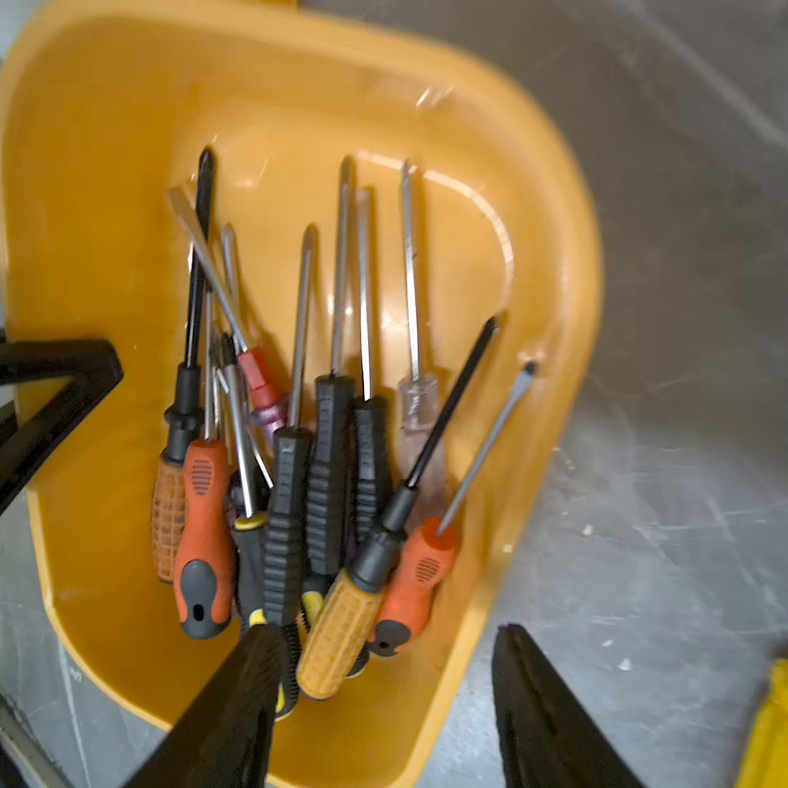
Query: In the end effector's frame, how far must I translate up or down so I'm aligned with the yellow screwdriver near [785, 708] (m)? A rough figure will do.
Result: It's 0.07 m down.
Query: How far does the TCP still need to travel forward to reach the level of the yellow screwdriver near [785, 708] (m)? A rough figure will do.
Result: Close to 0.03 m.
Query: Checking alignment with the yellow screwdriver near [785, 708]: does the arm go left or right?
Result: The yellow screwdriver near [785, 708]? right.
